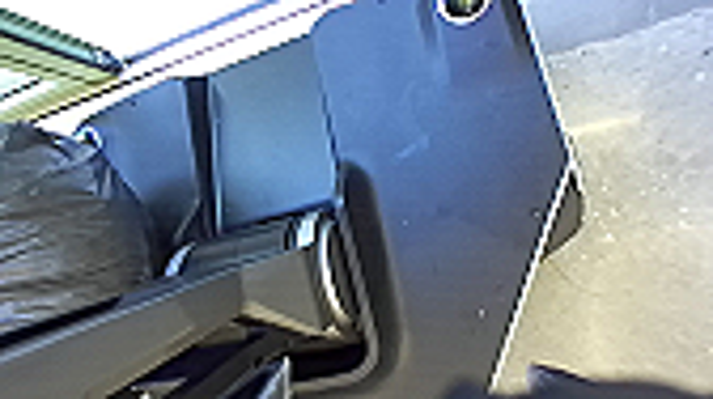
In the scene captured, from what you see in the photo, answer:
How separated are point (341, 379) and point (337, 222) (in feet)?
0.520

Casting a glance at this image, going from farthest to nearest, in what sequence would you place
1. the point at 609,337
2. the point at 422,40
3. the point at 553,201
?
the point at 609,337, the point at 422,40, the point at 553,201

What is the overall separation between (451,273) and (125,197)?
13.30 inches

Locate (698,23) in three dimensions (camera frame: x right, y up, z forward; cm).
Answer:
(52.1, 26.9, 57.8)

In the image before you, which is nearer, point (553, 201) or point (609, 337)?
point (553, 201)

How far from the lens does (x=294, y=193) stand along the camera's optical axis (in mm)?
488

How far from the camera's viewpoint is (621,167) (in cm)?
60.7

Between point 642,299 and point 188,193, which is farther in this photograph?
point 642,299

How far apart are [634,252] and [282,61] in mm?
619

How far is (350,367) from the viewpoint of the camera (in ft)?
1.264

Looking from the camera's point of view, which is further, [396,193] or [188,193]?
[188,193]

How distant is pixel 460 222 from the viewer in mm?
391

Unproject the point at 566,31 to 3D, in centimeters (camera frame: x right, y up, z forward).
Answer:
(34.6, 27.5, 62.3)

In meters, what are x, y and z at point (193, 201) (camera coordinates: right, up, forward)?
(-0.221, -0.003, 0.521)

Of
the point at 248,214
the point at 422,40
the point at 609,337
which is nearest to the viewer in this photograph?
the point at 422,40

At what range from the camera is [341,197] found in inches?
15.40

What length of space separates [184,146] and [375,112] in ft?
0.944

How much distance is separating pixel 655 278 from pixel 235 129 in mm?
687

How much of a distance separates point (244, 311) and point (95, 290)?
5.95 inches

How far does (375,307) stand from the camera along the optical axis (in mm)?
396

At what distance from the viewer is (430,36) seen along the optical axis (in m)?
0.420

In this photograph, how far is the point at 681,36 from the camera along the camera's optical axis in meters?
0.583

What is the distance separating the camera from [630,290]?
0.611 metres
